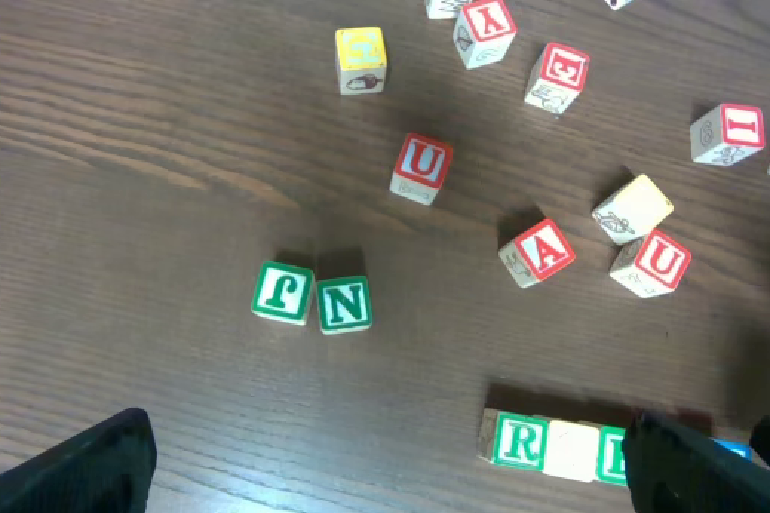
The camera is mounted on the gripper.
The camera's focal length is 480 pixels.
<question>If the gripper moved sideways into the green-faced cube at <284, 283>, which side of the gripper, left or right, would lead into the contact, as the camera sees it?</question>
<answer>Left</answer>
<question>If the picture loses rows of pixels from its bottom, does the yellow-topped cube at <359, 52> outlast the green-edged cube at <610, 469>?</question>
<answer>Yes</answer>
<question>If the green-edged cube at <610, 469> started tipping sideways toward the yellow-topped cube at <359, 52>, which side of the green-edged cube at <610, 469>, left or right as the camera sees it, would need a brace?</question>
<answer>Left</answer>
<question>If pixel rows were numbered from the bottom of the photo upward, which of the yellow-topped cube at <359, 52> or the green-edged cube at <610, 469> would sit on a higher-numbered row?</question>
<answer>The yellow-topped cube</answer>
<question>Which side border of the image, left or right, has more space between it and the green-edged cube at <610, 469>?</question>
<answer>Left</answer>
